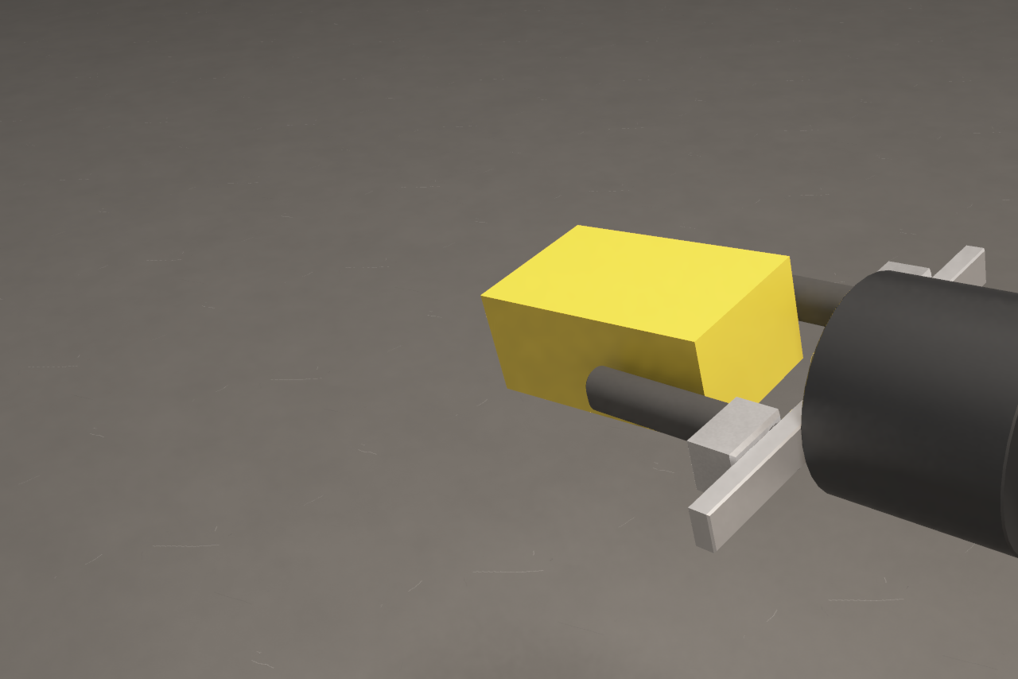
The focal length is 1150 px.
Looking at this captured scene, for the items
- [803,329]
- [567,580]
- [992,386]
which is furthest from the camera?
[803,329]

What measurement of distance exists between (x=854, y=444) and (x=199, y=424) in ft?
2.076

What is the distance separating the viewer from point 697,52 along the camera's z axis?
5.320 ft

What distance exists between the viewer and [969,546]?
664mm

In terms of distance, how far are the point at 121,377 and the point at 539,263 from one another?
0.614 metres

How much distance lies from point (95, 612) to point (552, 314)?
0.436 m

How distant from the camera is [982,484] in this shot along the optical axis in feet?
0.789

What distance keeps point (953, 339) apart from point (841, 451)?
0.036m

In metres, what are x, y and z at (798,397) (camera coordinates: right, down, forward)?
(0.205, 0.041, 0.814)

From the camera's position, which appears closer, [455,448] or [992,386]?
[992,386]

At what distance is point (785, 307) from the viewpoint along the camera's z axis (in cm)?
32.3

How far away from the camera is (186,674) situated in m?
0.603

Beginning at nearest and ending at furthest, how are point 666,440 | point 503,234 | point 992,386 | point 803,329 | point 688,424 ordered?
point 992,386
point 688,424
point 666,440
point 803,329
point 503,234

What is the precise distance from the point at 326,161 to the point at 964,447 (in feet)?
3.659

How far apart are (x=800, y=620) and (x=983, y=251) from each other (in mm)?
346

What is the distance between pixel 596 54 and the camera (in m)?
1.638

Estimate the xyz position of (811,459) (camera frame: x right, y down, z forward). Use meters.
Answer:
(0.072, 0.028, 0.273)

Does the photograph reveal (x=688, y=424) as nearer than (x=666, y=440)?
Yes

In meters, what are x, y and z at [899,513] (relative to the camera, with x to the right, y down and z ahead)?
(0.090, 0.040, 0.267)

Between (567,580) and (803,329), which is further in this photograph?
(803,329)

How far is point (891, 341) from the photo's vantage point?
257mm

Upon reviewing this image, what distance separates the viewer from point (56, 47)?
1.822 m

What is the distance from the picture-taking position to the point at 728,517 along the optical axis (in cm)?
25.8
